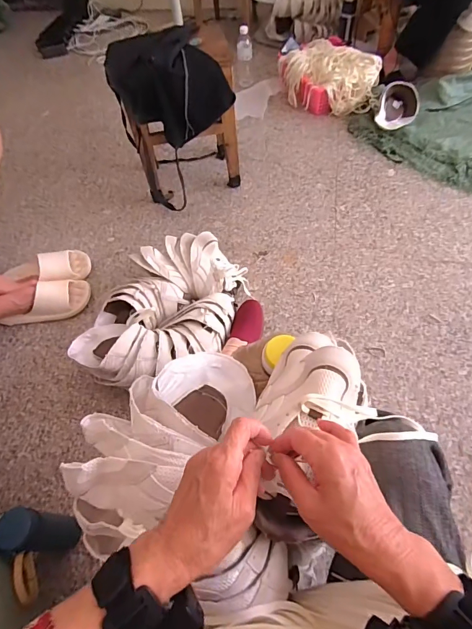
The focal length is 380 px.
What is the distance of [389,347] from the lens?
0.977 meters

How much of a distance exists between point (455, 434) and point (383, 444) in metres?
0.566

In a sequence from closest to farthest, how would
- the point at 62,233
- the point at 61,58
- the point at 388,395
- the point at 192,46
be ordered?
1. the point at 388,395
2. the point at 192,46
3. the point at 62,233
4. the point at 61,58

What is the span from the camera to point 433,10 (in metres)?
1.376

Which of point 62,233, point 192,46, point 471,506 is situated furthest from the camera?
point 62,233

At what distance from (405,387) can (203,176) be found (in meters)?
0.967

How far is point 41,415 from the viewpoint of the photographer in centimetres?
91.4

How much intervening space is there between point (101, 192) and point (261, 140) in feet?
2.070

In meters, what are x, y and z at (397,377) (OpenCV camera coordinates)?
(0.401, 0.156, 0.934)

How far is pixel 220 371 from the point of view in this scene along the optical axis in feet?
1.956

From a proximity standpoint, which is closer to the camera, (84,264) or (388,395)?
(388,395)

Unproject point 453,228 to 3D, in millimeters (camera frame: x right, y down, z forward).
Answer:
(681, -270, 1176)

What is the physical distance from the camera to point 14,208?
1309 mm

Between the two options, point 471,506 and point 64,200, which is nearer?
point 471,506

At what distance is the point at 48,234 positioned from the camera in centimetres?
123.4

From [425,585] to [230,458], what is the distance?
0.516 ft

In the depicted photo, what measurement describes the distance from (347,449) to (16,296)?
96.7 centimetres

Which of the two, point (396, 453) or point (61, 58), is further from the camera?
point (61, 58)

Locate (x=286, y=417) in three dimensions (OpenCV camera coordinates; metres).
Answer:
(0.056, 0.114, 0.417)

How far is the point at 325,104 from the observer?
147.2 cm

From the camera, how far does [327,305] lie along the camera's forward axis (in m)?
1.051

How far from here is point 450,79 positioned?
146.1 centimetres

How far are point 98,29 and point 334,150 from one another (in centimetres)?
149.1
